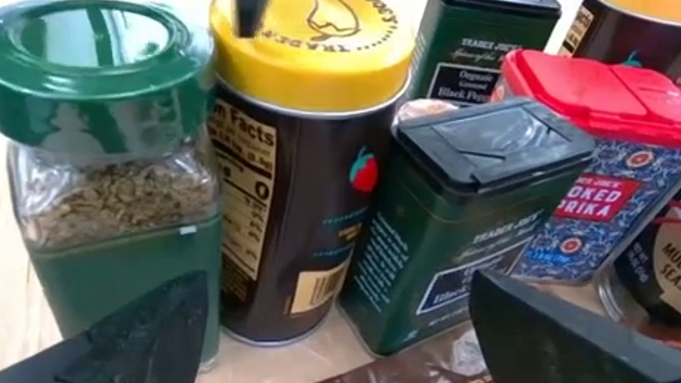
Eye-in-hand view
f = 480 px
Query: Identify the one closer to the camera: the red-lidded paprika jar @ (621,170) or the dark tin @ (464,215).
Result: The dark tin.
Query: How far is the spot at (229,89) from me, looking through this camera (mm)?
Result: 100 mm.
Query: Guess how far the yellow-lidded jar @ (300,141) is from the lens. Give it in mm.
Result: 105 mm.
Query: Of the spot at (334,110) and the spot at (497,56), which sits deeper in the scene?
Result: The spot at (497,56).
